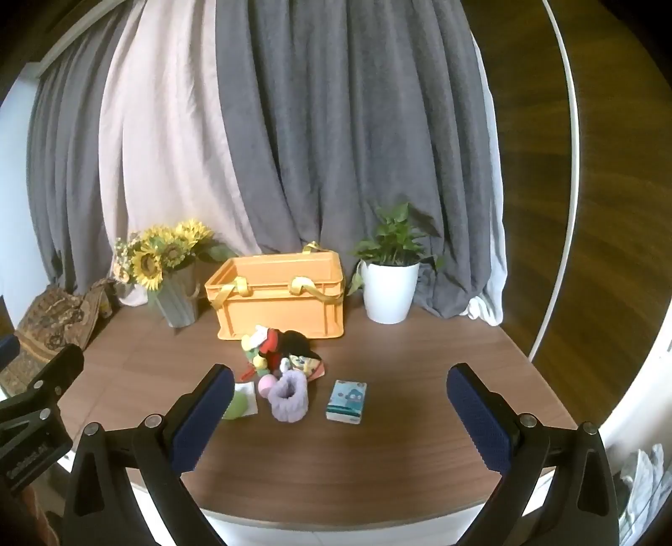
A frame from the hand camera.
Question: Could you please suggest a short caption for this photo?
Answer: Robot grippers facing a cluttered tabletop

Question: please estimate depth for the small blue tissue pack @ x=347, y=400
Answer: 0.368m

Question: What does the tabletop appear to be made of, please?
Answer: It appears to be made of wood or a wood-look laminate.

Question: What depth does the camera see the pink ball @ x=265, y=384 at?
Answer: 0.391m

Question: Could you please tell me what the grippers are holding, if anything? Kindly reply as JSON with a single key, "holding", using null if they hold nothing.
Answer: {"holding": null}

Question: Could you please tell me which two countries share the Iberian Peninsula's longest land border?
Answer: Spain and Portugal share the longest land border on the Iberian Peninsula.

